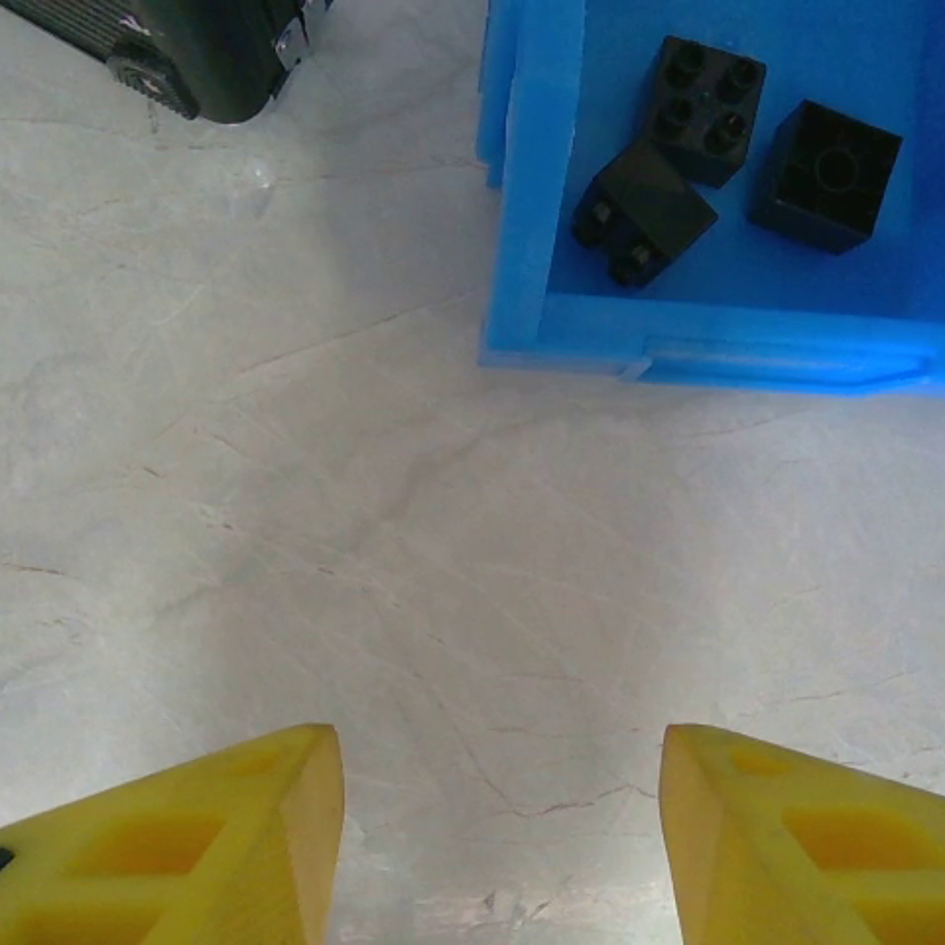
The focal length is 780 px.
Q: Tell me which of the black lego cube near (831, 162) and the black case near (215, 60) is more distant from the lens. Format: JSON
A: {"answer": "black lego cube"}
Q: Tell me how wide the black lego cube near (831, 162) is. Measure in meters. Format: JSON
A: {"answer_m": 0.034}
